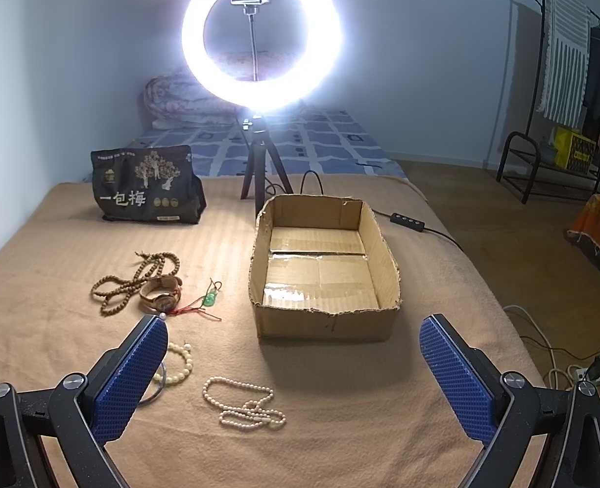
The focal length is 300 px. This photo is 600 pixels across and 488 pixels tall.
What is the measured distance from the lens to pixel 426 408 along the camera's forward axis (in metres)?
0.27

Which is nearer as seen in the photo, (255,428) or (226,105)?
(255,428)

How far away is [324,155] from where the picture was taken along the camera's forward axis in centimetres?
92.1

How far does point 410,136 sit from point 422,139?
0.297 feet

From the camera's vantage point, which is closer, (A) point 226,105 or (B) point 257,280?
(B) point 257,280

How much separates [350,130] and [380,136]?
2.137 ft

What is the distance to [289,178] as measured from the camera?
726 mm

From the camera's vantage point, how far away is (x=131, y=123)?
1055mm

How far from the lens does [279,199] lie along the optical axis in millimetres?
512

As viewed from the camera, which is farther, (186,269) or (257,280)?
(186,269)

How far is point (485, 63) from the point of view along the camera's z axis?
1444mm

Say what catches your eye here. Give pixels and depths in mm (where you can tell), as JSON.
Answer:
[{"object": "white pearl necklace", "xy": [246, 403]}, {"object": "cardboard box", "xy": [391, 269], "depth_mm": 374}, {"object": "tan blanket", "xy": [349, 467], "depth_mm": 222}]

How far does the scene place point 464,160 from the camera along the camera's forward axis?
6.130ft

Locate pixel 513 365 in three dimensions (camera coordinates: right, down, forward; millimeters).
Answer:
(282, 164, 302)

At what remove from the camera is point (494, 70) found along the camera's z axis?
1464mm

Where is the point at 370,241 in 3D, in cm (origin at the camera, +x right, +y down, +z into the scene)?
(11.1, -0.4, 47.0)

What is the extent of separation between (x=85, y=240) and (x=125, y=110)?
0.80 m

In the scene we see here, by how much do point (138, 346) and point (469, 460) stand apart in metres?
0.32
